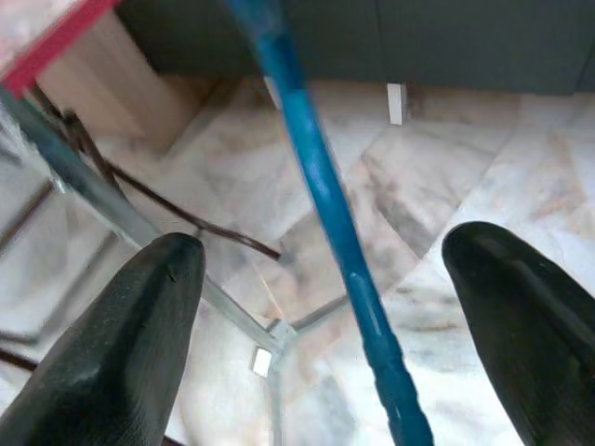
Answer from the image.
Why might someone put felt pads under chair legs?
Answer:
To avoid scratching the floor
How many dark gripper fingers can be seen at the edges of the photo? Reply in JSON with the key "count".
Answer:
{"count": 2}
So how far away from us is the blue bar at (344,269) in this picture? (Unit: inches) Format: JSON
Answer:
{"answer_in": 4.1}
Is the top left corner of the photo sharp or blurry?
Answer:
The top left corner is blurry.
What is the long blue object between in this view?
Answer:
It is between the two dark gripper fingers.
